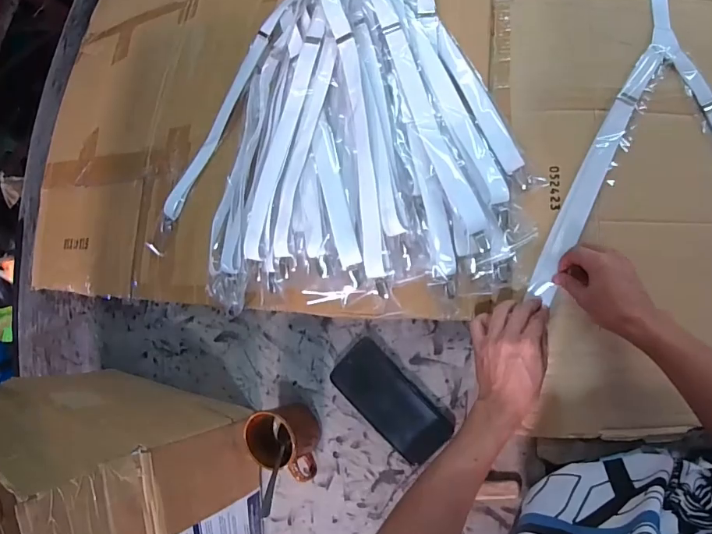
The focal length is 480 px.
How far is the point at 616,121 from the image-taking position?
503 mm

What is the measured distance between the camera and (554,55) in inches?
21.50

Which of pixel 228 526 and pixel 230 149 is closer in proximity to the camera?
pixel 228 526

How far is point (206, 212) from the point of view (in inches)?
27.38

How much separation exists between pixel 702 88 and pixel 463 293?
41.1cm

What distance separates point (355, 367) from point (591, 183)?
0.372m

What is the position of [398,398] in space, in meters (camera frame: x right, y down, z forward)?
(0.049, 0.164, 0.589)

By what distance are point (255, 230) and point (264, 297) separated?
9.4 cm

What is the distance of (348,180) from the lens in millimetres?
599

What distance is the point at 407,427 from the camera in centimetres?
57.8

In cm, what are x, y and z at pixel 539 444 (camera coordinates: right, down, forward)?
(20.7, 21.5, 51.4)

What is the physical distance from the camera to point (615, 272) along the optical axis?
41.9cm

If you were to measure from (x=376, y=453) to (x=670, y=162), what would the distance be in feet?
1.723

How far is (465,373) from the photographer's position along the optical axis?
0.565 meters

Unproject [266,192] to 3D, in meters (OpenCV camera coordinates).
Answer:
(-0.120, -0.094, 0.621)

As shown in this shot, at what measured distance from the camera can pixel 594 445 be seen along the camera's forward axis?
0.482 metres

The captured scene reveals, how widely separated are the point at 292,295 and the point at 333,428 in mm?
183

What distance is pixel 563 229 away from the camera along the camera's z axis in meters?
0.518

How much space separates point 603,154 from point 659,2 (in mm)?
258
